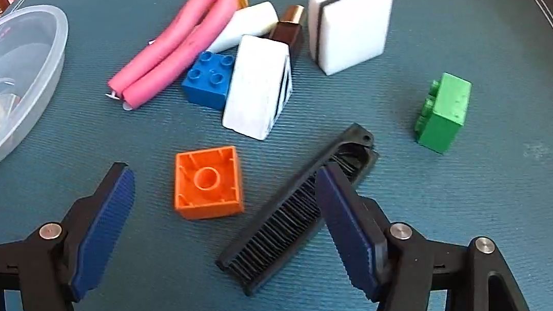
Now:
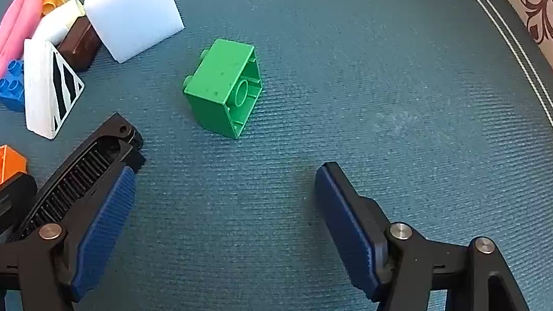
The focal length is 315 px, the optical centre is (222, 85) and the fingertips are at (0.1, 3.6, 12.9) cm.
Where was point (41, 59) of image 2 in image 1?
[273, 60]
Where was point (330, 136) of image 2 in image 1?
[499, 157]
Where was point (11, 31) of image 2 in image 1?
[199, 21]
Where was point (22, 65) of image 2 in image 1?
[227, 60]
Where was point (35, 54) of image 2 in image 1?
[260, 53]
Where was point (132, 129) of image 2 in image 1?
[373, 139]
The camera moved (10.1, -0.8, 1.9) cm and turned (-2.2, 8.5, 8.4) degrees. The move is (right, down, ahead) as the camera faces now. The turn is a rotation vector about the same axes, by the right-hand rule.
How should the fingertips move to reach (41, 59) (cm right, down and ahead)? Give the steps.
In image 1: (273, 60)
Lens distortion: too large to triangulate
Depth by eye ~ 15.9 cm
Right of the camera ~ -10.4 cm
Down from the camera ~ -1.4 cm
From the fingertips = (right, down, depth) - fingertips = (-10.4, -1.4, 15.9) - (0.1, 3.6, 12.9) = (-10.5, -5.0, 3.0) cm
Would the fingertips close on that exact spot? no
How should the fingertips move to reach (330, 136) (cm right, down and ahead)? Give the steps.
In image 1: (499, 157)
Lens distortion: too large to triangulate
Depth by eye ~ 13.4 cm
Right of the camera ~ 4.8 cm
Down from the camera ~ 2.3 cm
From the fingertips = (right, down, depth) - fingertips = (4.8, 2.3, 13.4) - (0.1, 3.6, 12.9) = (4.7, -1.3, 0.5) cm
Would the fingertips close on that exact spot? maybe
